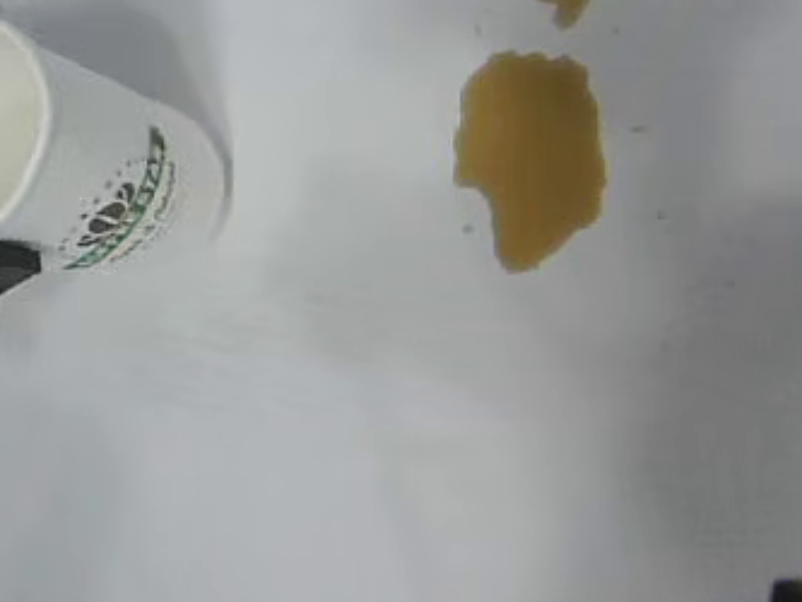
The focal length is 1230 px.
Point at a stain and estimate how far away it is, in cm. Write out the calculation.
Location: (528, 138)
Endpoints: (531, 56), (531, 268)
Size in pixels = 268 - 56 = 212 px
Actual size ≈ 6.2 cm
Distance = focal length × actual size / size in pixels = 1230 × 6.2 / 212 = 36.0 cm
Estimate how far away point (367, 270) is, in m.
0.400
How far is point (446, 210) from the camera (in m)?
0.380
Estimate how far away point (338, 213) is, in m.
0.407
